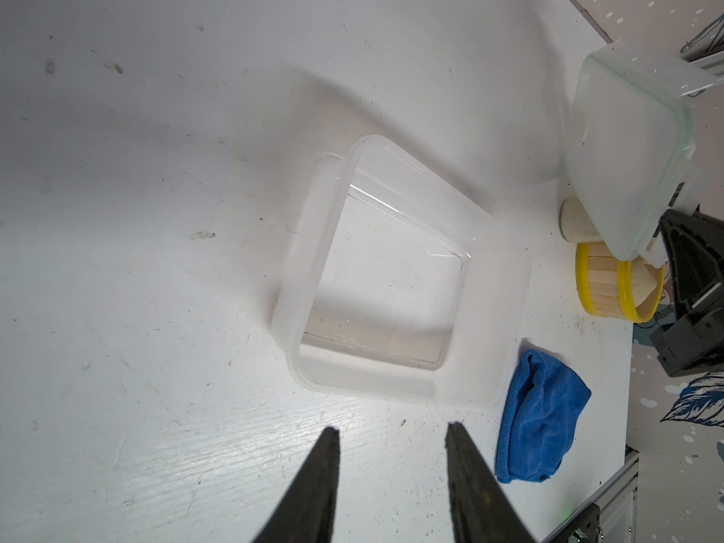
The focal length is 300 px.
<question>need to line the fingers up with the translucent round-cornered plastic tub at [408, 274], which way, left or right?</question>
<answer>Right</answer>
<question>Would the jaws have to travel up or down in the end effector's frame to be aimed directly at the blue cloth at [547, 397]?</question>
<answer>Down</answer>
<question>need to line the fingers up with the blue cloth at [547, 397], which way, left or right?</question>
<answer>Right</answer>
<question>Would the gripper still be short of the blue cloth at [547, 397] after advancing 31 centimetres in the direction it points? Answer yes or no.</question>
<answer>No</answer>
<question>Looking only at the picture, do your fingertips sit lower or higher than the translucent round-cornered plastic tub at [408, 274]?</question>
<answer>Lower</answer>
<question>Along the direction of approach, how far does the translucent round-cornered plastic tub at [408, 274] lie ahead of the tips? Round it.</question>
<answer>18 centimetres</answer>
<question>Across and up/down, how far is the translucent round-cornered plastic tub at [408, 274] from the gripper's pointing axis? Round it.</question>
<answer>2 centimetres right, then 4 centimetres down</answer>
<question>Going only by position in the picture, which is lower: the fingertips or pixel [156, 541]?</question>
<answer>Pixel [156, 541]</answer>
